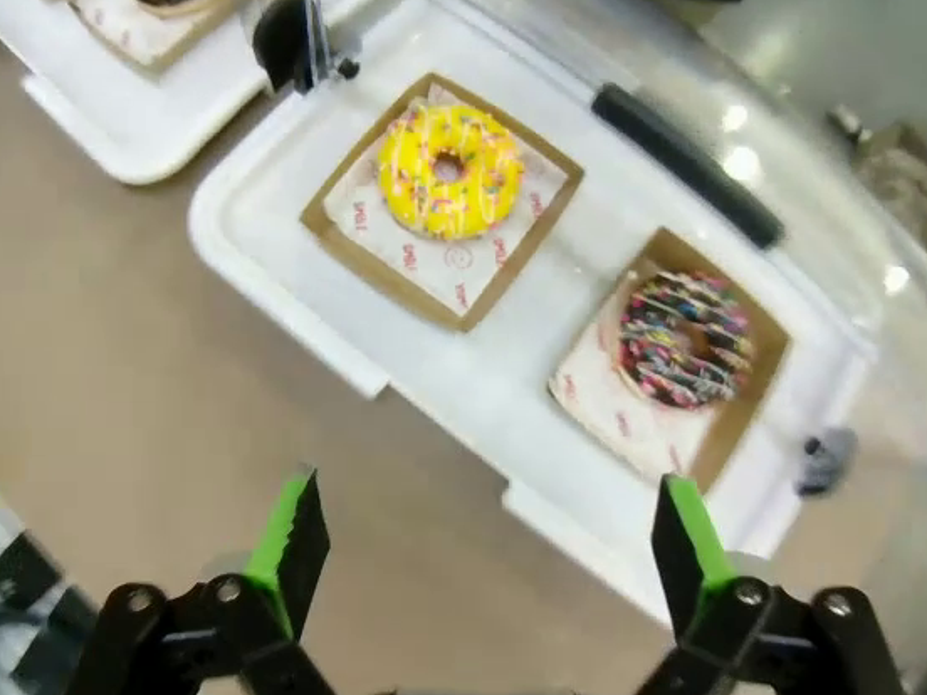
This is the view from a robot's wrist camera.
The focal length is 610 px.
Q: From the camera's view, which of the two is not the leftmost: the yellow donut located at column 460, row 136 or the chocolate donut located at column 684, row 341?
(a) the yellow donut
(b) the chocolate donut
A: b
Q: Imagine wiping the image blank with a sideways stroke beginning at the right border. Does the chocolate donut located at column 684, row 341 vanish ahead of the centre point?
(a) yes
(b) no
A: a
